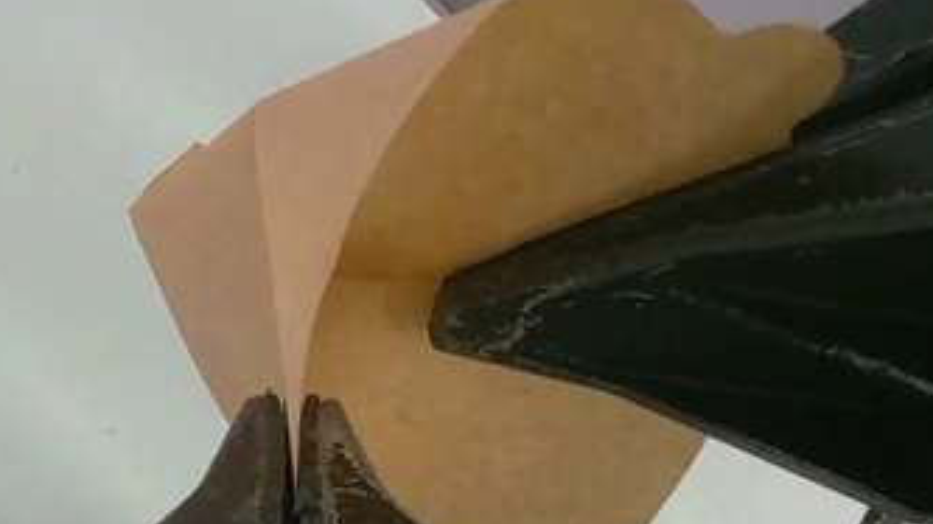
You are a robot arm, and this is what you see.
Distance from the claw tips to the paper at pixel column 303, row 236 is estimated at 2.6 cm.
